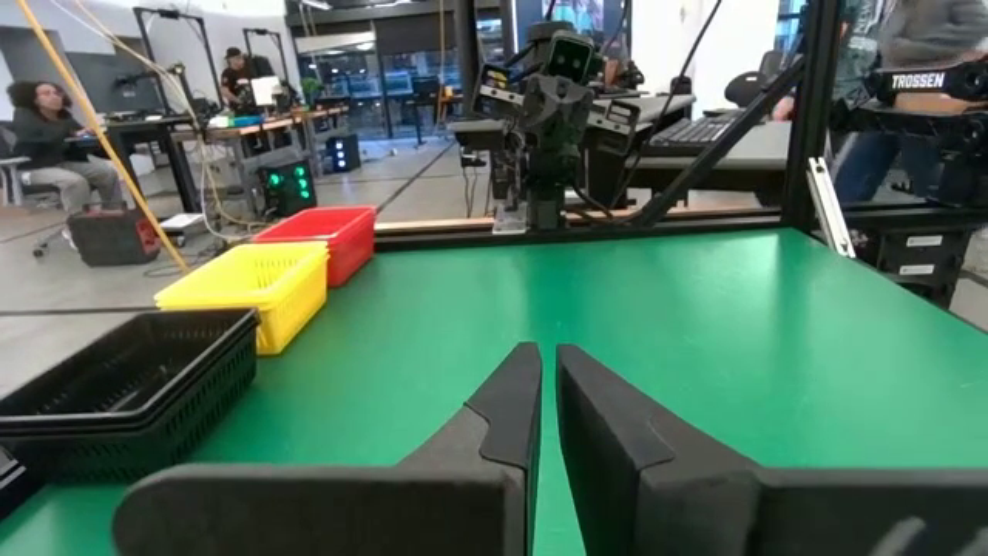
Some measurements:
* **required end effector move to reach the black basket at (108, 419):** Left by 24.5cm, down by 12.3cm, forward by 15.4cm.
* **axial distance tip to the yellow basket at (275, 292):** 32.4cm.
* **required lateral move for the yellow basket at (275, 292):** Left.
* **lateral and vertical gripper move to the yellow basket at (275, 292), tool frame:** Left by 21.3cm, down by 10.7cm.
